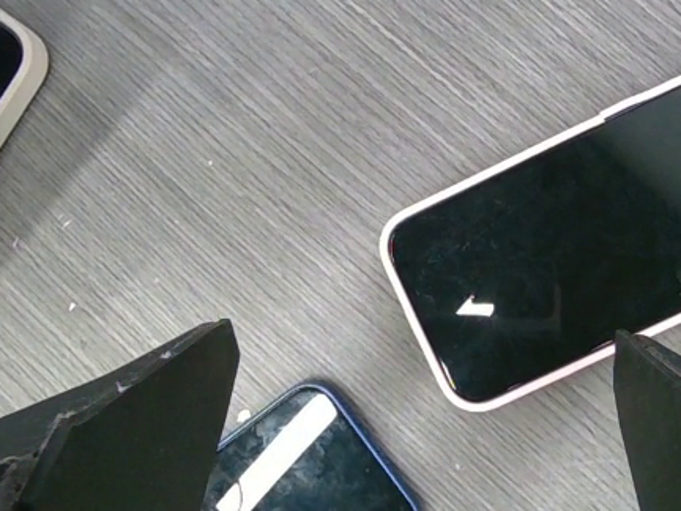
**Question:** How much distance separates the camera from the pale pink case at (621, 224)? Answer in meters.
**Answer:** 0.223 metres

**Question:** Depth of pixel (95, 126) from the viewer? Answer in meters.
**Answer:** 0.281 metres

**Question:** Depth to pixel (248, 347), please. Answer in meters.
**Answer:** 0.263 metres

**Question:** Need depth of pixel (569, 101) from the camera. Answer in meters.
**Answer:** 0.238 metres

